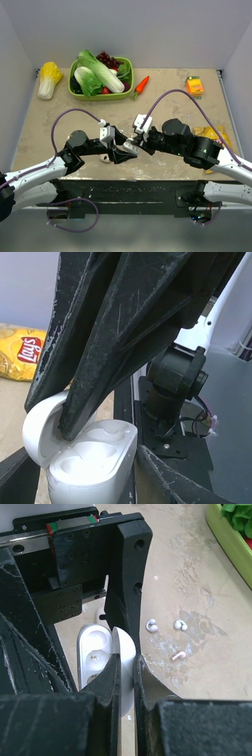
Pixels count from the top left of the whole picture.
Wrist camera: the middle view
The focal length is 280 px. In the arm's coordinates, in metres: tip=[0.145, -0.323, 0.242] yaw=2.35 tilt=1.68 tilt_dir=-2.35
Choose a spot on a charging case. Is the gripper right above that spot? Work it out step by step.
Charging case: pixel (86, 477)
Where the gripper would land: (86, 450)
Gap right in the picture ≈ -0.002 m
Gap up in the picture ≈ -0.040 m
Picture right, in the arm's axes = (cos(yaw), sin(yaw)) = (cos(2.35), sin(2.35)) = (-0.703, 0.711)
Picture up, in the arm's axes = (-sin(yaw), cos(yaw)) = (-0.711, -0.703)
Move = gap right × picture right + gap up × picture up = -0.002 × (-0.703, 0.711) + (-0.040) × (-0.711, -0.703) = (0.030, 0.027) m
New position = tip + move = (0.145, -0.323) + (0.030, 0.027) = (0.175, -0.296) m
Distance to move = √(0.030² + 0.027²) = 0.040 m
Lined up (within 0.02 m)? 0.040 ≥ 0.02, so no
